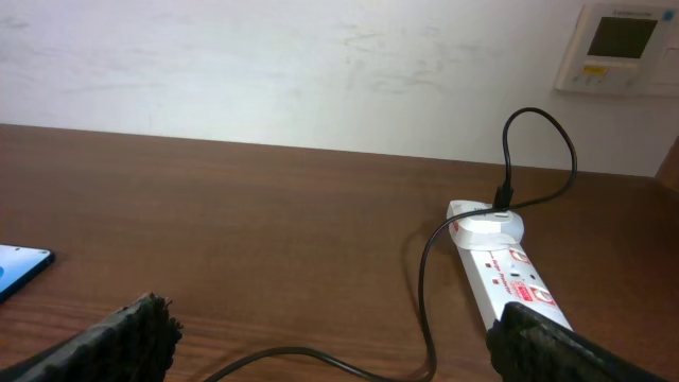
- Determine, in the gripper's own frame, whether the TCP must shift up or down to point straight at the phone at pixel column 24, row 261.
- The gripper should go down.
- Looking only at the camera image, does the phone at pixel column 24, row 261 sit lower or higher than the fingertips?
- In the camera image, the phone at pixel column 24, row 261 appears higher than the fingertips.
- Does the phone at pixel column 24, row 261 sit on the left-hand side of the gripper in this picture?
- Yes.
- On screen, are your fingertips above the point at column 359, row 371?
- Yes.
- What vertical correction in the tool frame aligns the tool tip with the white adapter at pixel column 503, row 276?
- You'd move 13.8 centimeters down.
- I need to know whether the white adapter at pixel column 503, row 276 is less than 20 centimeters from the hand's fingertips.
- No.
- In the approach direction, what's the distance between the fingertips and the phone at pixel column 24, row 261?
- Still 19.3 centimeters.
